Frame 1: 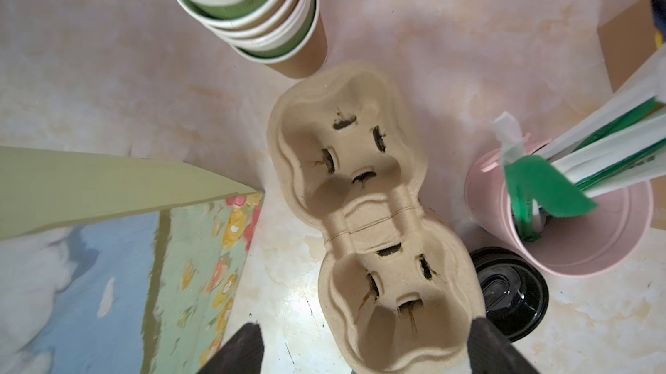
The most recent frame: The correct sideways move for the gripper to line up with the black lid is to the right.
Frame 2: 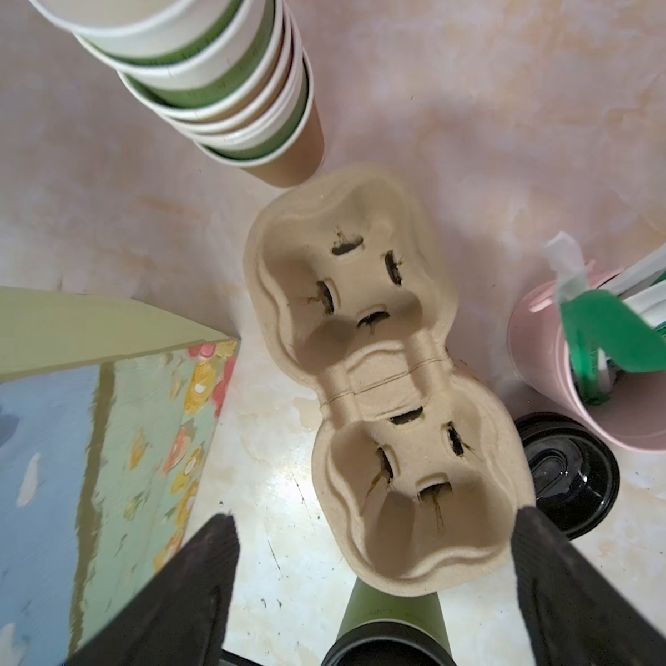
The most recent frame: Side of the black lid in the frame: right.
